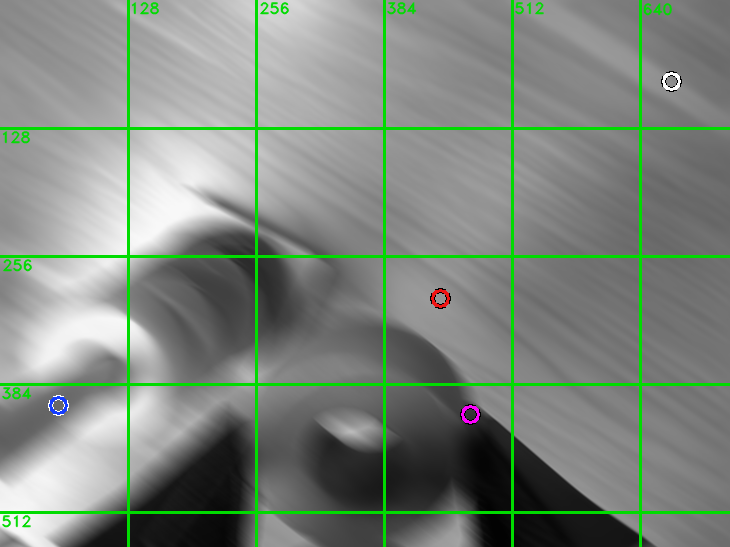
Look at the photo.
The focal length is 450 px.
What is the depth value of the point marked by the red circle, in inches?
10.6
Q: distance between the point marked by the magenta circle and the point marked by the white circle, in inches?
10.3
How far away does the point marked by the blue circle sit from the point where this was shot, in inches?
4.2
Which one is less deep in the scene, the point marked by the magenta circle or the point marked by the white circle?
point marked by the magenta circle
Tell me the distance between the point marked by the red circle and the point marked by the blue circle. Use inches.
8.1
